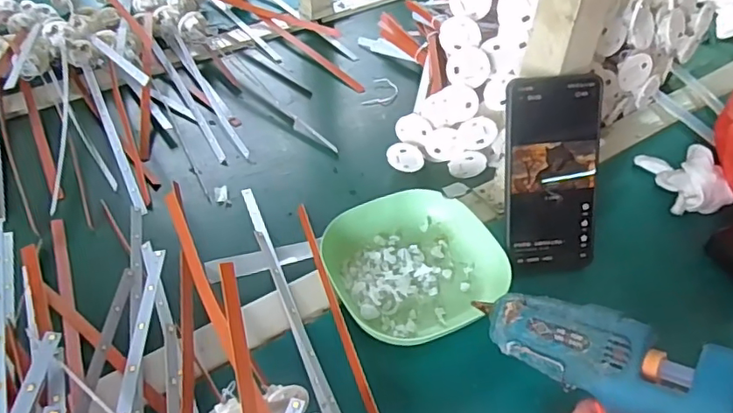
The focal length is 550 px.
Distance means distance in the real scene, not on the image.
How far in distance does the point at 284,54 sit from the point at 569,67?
1.442 ft

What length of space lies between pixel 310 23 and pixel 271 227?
41.3cm

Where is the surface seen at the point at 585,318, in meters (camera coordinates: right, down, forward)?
(0.142, 0.072, 0.357)

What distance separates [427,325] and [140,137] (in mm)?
399

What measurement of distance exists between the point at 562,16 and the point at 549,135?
3.61 inches

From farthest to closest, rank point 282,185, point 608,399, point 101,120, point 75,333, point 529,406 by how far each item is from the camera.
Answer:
point 101,120 > point 282,185 > point 75,333 > point 529,406 > point 608,399

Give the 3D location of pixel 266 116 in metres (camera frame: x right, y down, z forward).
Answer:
(-0.122, -0.110, 0.674)

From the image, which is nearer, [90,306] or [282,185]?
[90,306]

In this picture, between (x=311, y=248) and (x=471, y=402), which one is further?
(x=311, y=248)

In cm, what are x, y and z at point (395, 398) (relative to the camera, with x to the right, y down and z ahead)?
(2.1, 13.8, 39.7)

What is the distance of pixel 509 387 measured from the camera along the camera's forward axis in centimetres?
40.4

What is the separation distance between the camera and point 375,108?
0.678 metres

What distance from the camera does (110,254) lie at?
0.510 meters

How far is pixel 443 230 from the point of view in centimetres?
51.1

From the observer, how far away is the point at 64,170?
1.876ft

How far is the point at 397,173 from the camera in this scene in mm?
594

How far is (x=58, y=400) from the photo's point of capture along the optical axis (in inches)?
13.74

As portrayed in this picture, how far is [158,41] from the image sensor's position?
744mm

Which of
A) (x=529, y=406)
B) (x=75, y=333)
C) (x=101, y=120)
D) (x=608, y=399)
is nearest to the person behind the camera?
(x=608, y=399)

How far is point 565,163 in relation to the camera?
457 mm

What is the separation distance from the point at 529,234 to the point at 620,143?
0.741 ft

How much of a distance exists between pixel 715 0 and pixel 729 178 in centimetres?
49.5

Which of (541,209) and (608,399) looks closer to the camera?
(608,399)
